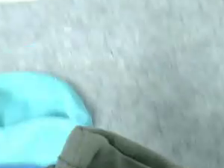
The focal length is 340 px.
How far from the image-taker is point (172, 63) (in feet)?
1.209

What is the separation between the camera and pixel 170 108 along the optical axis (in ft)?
1.140

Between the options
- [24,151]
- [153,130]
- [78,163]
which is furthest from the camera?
[153,130]

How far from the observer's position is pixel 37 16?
0.392 meters

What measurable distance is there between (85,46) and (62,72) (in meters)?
0.039

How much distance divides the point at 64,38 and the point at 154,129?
142mm

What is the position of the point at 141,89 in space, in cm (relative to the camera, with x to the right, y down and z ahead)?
(3.1, 0.6, 35.6)

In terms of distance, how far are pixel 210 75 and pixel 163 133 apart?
0.264 ft

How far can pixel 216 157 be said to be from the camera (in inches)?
12.86

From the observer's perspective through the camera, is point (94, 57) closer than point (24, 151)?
No

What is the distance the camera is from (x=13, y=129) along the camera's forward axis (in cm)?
30.2

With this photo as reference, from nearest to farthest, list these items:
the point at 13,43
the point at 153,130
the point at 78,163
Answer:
the point at 78,163 → the point at 153,130 → the point at 13,43

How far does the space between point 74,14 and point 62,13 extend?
0.014m

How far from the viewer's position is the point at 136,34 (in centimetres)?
38.3

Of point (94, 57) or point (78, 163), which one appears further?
point (94, 57)

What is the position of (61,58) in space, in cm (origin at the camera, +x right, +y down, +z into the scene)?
(-5.5, -2.8, 37.0)

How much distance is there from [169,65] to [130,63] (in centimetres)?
4.0

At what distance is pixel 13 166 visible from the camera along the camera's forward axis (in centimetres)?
29.1

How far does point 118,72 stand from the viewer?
1.193ft

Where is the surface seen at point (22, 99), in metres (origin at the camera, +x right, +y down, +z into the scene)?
(-0.092, 0.016, 0.341)

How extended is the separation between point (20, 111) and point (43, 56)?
0.072m

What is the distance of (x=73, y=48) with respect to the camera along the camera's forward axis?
0.376m
